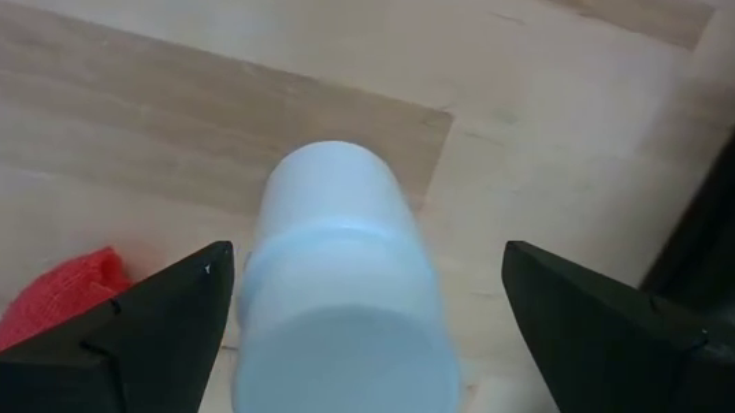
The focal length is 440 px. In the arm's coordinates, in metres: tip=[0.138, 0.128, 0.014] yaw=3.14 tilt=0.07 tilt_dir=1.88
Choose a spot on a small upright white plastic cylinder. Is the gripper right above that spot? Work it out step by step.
Small upright white plastic cylinder: pixel (341, 289)
Going straight down, the gripper lands at: (382, 268)
Error right in the picture ~ -0.011 m
Error up in the picture ~ 0.021 m, ignoring height (the point only appears below the landing spot because of the viewpoint)
Picture right, in the arm's axes = (cos(yaw), sin(yaw)) = (cos(3.14), sin(3.14)) = (-1.000, 0.002)
Picture up, in the arm's axes = (-sin(yaw), cos(yaw)) = (-0.002, -1.000)
Move = error right * picture right + error up * picture up = -0.011 * (-1.000, 0.002) + 0.021 * (-0.002, -1.000) = (0.011, -0.021) m
Goal = tip + move = (0.138, 0.128) + (0.011, -0.021) = (0.149, 0.107) m
Length of the move = sqrt(0.011**2 + (-0.021)**2) = 0.024 m
Lined up (within 0.02 m)? 0.024 >= 0.02, so no
